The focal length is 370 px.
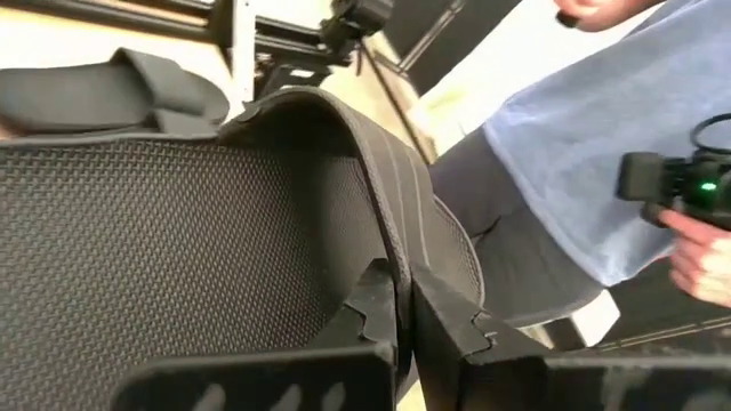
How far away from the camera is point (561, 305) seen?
27.87 inches

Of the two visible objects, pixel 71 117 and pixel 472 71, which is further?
pixel 472 71

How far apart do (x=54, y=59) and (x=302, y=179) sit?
437 mm

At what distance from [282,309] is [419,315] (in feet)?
0.253

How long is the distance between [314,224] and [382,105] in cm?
229.8

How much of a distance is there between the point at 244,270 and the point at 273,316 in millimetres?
21

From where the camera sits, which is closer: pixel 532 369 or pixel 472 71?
pixel 532 369

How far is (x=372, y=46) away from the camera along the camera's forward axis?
267.6cm

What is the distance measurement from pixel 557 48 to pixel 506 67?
276 millimetres

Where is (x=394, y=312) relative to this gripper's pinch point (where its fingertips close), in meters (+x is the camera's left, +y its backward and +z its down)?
(0.005, 0.036, 0.002)

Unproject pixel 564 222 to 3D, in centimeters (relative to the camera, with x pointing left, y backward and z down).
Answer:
(-32.5, -60.9, 2.2)

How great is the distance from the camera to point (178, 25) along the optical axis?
525 millimetres

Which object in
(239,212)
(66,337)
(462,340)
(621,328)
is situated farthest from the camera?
(621,328)

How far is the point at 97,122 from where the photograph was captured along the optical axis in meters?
0.389

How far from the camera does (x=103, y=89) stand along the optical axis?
1.335 ft

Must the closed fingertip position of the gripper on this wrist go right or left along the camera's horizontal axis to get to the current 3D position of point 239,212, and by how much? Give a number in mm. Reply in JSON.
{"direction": "left", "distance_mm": 61}

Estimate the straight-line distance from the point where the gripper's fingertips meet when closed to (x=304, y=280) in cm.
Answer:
5.7

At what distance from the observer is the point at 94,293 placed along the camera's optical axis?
0.386 feet

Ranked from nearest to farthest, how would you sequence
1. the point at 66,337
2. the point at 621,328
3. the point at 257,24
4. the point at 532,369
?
the point at 532,369, the point at 66,337, the point at 257,24, the point at 621,328

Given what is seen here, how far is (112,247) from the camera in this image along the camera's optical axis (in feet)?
0.404

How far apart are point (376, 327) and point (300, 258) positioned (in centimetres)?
9.2

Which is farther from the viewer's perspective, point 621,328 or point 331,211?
point 621,328

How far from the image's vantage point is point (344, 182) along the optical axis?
0.166 meters

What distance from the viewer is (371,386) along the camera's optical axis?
3.5 cm

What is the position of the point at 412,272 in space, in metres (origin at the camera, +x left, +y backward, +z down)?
(-0.011, -0.095, 0.016)

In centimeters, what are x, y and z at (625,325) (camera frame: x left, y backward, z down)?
(-119.8, -170.7, 54.6)

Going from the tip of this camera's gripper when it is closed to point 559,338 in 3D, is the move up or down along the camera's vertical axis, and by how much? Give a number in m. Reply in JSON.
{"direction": "down", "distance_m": 0.306}
